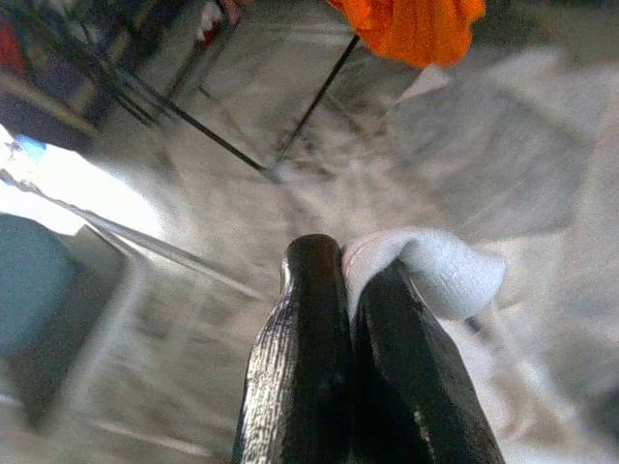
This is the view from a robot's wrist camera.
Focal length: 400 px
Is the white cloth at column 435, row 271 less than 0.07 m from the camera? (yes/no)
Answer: no
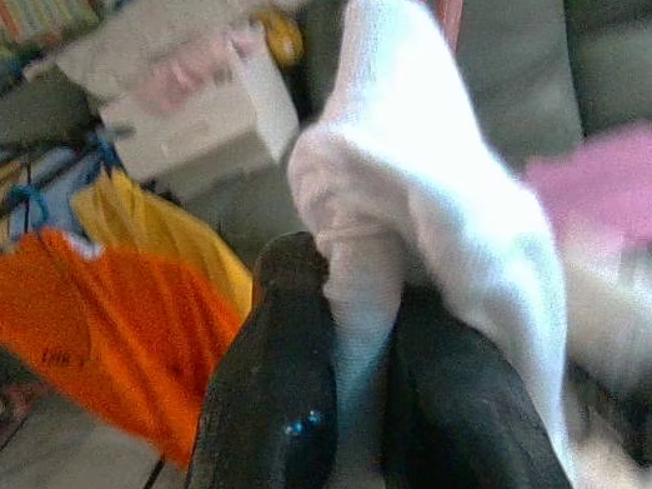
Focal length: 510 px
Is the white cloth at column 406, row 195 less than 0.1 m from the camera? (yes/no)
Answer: yes
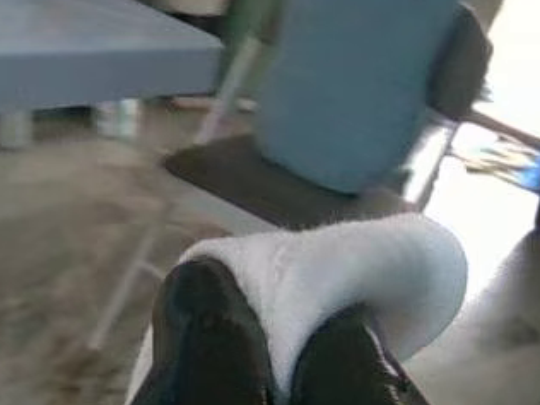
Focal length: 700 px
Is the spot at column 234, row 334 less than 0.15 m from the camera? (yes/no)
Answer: yes
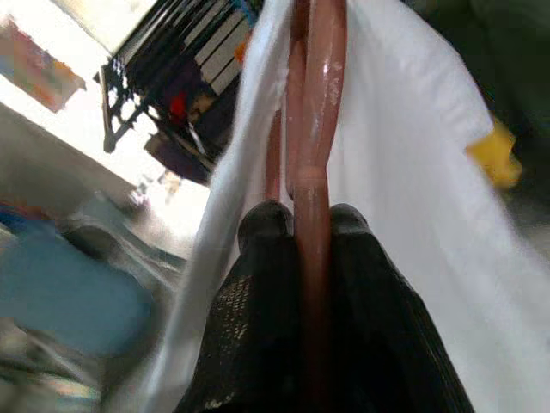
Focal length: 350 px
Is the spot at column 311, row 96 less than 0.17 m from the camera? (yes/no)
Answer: yes
